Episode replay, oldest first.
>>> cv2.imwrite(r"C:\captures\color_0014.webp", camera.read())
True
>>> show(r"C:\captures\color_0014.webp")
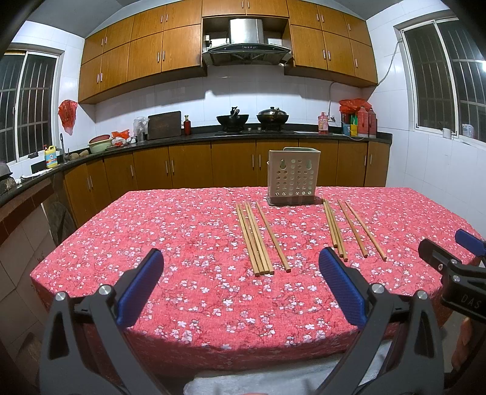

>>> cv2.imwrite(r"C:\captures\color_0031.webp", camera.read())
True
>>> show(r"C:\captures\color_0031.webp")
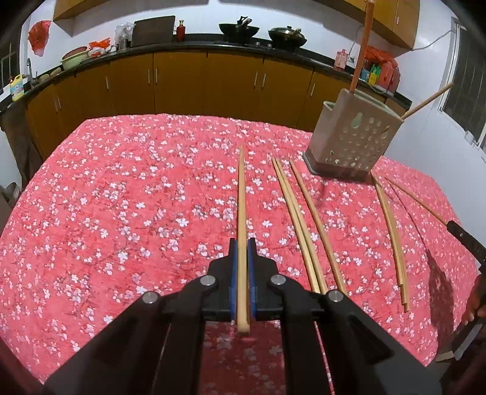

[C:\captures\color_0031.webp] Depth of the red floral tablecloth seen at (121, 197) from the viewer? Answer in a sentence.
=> Its depth is about 19.5 centimetres.
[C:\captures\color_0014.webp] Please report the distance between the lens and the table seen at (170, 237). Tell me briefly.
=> Roughly 35.1 centimetres from the viewpoint.
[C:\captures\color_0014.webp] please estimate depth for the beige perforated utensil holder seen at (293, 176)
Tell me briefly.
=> 45.8 centimetres, roughly.
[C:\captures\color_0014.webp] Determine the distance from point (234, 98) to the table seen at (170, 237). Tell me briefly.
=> Best guess: 194.1 centimetres.
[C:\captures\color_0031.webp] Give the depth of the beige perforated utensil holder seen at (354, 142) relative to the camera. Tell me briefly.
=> Approximately 23.5 centimetres.
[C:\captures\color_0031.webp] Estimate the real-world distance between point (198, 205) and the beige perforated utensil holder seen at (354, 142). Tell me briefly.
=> 23.7 centimetres
